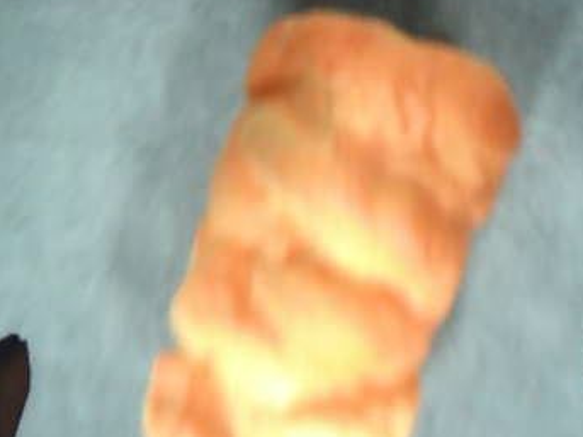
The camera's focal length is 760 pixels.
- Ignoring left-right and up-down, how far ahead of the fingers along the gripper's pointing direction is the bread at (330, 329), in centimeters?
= 1.9
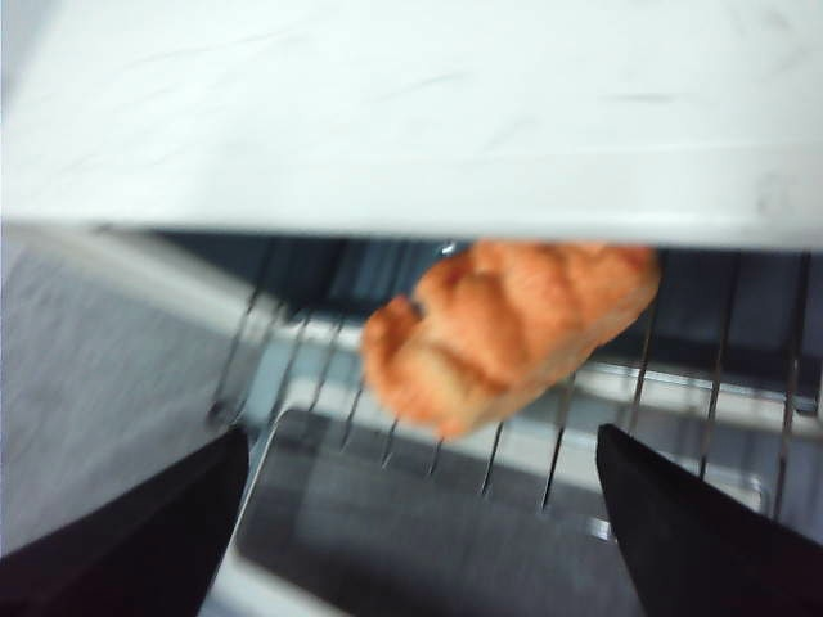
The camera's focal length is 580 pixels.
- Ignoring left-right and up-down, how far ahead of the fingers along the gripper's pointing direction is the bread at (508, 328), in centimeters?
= 6.2
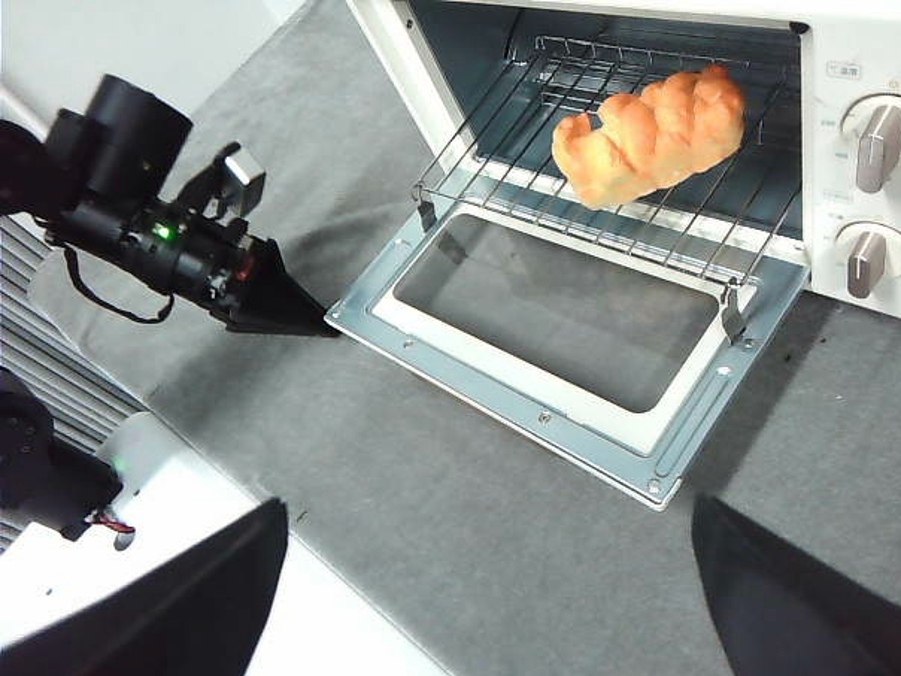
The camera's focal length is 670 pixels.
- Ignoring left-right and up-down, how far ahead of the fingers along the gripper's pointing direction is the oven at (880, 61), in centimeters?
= 16.9
